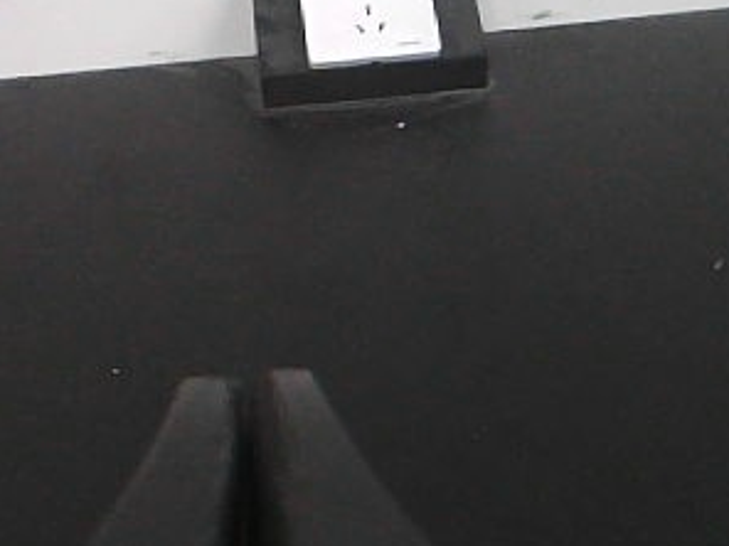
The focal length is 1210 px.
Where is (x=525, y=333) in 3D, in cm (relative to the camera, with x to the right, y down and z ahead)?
(7.2, 2.7, 56.4)

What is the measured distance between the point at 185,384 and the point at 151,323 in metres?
0.05

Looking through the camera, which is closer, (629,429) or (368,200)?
(629,429)

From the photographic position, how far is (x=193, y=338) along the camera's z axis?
56.7 centimetres

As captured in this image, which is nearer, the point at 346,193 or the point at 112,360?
the point at 112,360

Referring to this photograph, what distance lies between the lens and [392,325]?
57.0 centimetres

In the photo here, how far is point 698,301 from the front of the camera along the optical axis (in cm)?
58.0

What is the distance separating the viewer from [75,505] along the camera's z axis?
479 mm

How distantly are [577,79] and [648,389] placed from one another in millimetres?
299

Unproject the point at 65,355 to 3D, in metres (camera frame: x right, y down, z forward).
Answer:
(-0.138, 0.039, 0.558)

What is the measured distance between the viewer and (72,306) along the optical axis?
0.59 metres

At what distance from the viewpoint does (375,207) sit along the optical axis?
2.152 feet

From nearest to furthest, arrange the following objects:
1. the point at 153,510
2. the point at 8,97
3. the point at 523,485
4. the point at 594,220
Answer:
the point at 153,510 → the point at 523,485 → the point at 594,220 → the point at 8,97

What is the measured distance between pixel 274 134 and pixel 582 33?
0.24 metres

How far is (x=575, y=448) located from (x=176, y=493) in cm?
42.3

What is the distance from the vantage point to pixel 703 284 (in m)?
0.59

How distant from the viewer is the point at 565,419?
51.5 cm

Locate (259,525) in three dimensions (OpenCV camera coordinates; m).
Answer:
(-0.009, 0.021, 0.104)

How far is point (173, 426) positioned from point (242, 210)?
55.8cm

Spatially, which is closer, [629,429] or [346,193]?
[629,429]

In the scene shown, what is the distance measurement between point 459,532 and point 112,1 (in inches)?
18.81

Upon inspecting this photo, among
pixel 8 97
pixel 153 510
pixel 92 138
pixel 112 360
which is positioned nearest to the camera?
pixel 153 510

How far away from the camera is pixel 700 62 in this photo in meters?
0.78
